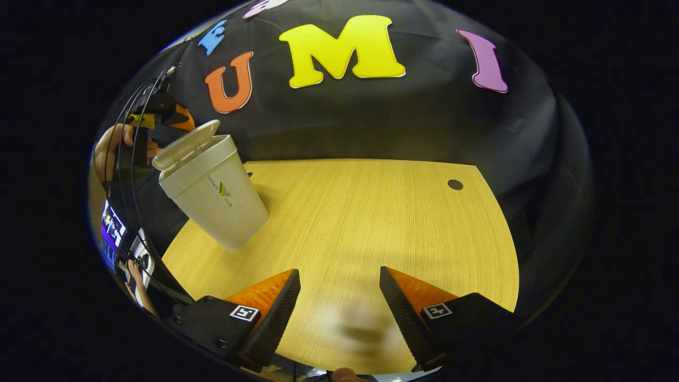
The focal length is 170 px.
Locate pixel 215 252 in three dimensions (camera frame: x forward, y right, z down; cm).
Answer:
(38.8, -37.8, 19.4)

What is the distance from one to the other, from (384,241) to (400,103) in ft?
1.445

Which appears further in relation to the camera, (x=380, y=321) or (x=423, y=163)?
(x=423, y=163)

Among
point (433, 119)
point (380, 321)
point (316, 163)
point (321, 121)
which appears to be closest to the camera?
point (380, 321)

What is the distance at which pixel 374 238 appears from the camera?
370 millimetres

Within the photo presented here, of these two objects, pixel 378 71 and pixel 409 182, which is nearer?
pixel 378 71

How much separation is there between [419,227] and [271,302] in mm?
368

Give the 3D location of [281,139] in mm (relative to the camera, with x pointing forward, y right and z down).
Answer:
(625, -234, -260)

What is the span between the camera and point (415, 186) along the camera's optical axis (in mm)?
487

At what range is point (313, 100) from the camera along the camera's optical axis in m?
0.472

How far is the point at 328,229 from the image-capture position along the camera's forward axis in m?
0.412

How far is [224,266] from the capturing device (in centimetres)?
35.0

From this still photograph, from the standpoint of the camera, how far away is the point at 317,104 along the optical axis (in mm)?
480

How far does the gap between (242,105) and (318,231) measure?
633 millimetres

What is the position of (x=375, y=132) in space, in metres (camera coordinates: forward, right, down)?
(0.522, 0.118, -0.242)

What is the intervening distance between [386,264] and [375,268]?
25 mm

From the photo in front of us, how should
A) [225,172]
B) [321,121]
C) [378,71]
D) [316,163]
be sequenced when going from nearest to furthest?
[225,172] → [378,71] → [321,121] → [316,163]

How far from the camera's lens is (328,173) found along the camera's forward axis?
0.609 m

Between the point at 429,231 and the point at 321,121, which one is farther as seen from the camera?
the point at 321,121

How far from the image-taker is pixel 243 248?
1.294 ft

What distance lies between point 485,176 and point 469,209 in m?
0.289

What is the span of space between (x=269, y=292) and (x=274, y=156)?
28.07 inches

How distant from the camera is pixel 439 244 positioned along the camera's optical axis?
321 millimetres
